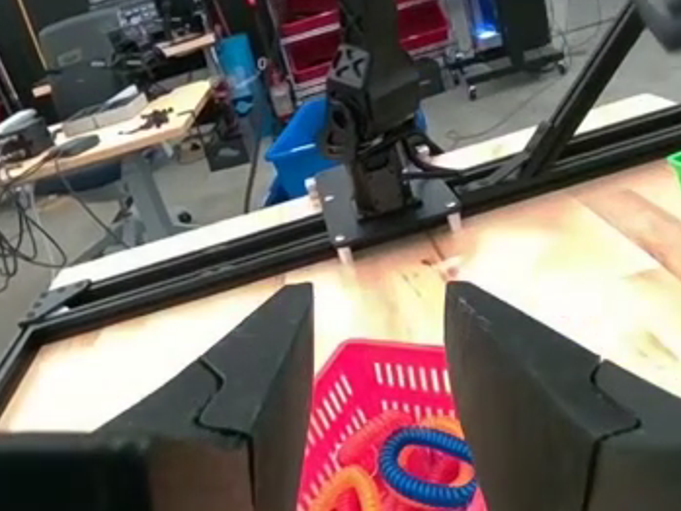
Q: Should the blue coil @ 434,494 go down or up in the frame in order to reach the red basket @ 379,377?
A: up
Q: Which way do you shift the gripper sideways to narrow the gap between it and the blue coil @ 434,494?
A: right
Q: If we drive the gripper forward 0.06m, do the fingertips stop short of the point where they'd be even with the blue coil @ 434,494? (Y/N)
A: Y
